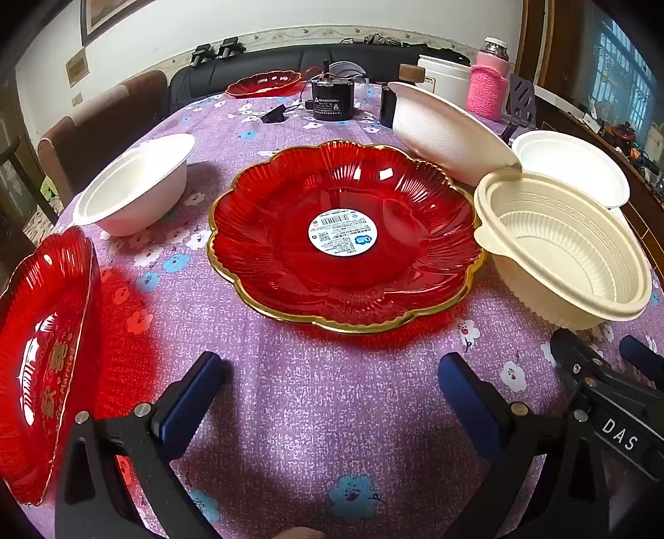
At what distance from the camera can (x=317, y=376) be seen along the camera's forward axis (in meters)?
0.11

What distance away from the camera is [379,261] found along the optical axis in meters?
0.15

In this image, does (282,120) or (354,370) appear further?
(282,120)

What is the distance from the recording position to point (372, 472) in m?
0.08

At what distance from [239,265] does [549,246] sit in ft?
0.76

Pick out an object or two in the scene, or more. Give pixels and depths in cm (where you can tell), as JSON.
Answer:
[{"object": "cream plastic bowl", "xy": [569, 257]}, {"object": "pink-sleeved bottle", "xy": [490, 83]}, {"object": "purple flowered tablecloth", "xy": [332, 415], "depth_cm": 9.8}]

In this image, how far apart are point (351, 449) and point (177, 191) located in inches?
8.60

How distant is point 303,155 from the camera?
179mm

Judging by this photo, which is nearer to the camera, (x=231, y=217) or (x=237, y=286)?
(x=237, y=286)

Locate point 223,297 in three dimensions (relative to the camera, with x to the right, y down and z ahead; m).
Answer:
(-0.060, 0.011, 0.133)

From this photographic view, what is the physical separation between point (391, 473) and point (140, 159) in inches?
12.69

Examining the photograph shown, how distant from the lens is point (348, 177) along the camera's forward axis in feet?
0.60

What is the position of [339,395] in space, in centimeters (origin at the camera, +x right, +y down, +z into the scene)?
(0.4, 5.1, 10.3)

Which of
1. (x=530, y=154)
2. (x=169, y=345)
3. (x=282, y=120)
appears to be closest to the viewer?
(x=169, y=345)

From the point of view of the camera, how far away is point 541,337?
0.11m

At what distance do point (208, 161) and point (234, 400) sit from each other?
245mm

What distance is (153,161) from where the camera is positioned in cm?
19.2

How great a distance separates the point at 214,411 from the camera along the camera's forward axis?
0.316 feet
